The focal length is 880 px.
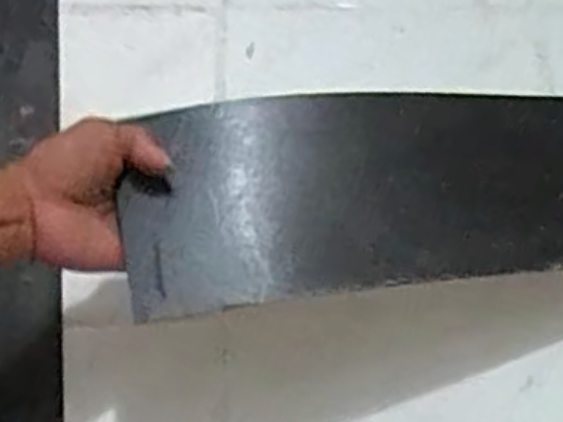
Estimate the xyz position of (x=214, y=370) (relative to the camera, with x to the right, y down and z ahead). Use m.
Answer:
(-0.052, 0.126, 0.700)

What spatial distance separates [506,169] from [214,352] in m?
0.270

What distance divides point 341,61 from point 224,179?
247mm

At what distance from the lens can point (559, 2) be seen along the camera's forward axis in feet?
2.703

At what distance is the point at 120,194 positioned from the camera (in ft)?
1.956

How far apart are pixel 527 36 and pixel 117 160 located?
416 millimetres

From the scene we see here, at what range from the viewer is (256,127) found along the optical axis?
24.68 inches

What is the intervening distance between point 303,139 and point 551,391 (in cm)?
28.9

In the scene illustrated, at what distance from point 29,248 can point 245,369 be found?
220mm

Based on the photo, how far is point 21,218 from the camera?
0.552m

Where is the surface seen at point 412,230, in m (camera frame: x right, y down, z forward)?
(0.095, 0.014, 0.631)

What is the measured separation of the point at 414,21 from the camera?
2.658 feet

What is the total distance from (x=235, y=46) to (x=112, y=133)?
255 millimetres

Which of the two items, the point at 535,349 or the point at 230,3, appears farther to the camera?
the point at 230,3

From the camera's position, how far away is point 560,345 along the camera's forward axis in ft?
2.321

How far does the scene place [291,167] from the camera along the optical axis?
24.50 inches

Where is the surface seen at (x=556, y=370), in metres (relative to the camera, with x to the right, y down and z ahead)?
(0.223, 0.130, 0.702)

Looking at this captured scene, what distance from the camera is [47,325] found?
0.711 m

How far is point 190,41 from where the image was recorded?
820 millimetres
